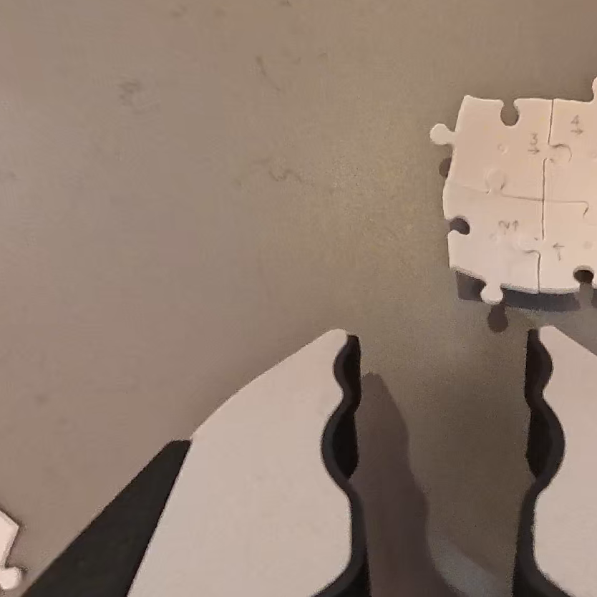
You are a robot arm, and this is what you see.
Say the depth of point (222, 185). In cm, please.
around 18.6 centimetres
Compute the depth of point (28, 57) in camera coordinates. In cm, please.
around 21.4 centimetres
From where the camera is, is point (507, 263) the more distant one compared to point (205, 569)?
yes
